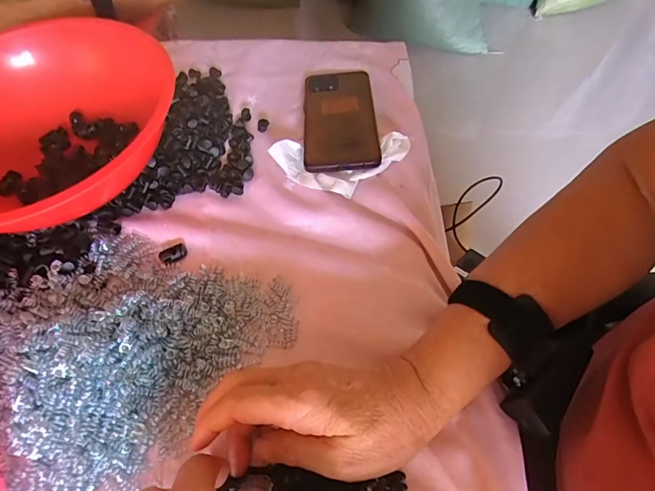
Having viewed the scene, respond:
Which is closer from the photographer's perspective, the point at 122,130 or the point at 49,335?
the point at 49,335

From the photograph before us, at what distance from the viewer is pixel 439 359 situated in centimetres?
25.5

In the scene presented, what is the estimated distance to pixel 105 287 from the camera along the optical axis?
0.35 meters

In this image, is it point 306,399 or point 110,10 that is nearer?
point 306,399

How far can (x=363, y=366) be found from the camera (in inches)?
12.20

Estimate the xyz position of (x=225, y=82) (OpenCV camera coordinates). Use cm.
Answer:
(-12.2, -19.6, 49.8)

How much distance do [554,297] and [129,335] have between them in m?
0.29

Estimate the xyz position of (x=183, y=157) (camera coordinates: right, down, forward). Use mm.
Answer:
(-144, -88, 414)

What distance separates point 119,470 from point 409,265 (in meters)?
0.26

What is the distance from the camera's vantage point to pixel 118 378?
0.956 feet

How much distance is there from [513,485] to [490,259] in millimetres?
146

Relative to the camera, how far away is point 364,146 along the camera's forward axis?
1.348ft

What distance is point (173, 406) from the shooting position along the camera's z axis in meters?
0.30

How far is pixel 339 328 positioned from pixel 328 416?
0.325 ft

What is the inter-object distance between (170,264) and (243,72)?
0.27m

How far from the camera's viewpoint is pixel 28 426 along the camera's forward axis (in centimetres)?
28.0

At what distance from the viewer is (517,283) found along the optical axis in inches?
10.51

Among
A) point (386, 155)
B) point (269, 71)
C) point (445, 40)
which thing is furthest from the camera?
point (445, 40)

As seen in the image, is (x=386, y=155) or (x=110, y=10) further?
(x=110, y=10)

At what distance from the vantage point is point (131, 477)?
0.28 metres

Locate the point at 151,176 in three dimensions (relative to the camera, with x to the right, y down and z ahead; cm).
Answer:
(-17.5, -6.9, 41.1)

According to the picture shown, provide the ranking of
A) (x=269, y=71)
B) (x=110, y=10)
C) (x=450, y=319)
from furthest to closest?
1. (x=110, y=10)
2. (x=269, y=71)
3. (x=450, y=319)

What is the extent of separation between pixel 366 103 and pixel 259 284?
0.23m
